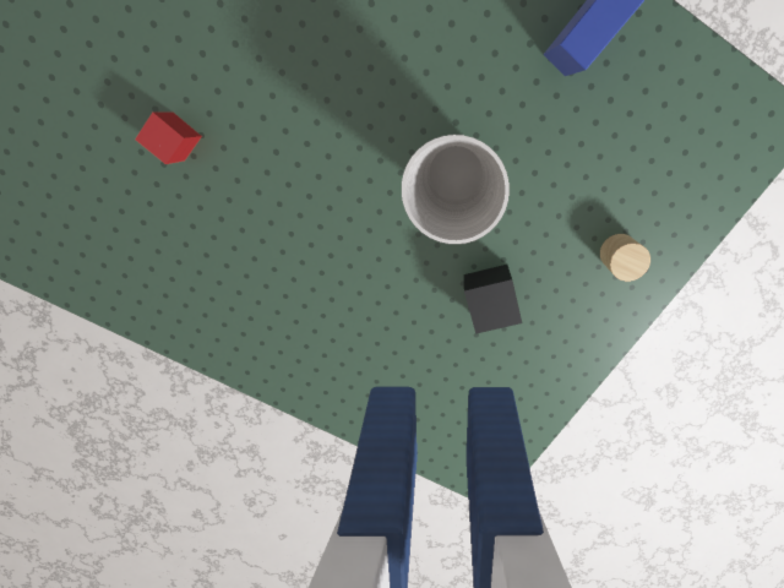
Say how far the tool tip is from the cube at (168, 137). 44.9 cm
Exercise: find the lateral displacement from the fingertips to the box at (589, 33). right 11.2 cm
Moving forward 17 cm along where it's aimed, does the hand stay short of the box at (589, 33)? yes
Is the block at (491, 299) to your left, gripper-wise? no
